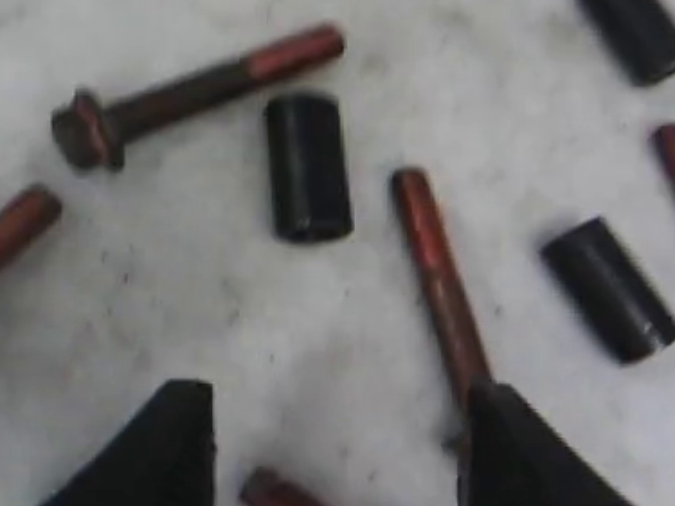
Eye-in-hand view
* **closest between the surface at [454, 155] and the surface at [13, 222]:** surface at [13, 222]
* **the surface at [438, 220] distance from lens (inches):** 8.1
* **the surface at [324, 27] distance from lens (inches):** 8.4
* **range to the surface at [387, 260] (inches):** 8.2
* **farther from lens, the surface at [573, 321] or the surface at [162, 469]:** surface at [573, 321]
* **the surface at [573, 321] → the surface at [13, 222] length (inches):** 5.1
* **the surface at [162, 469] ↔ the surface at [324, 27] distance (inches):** 5.7
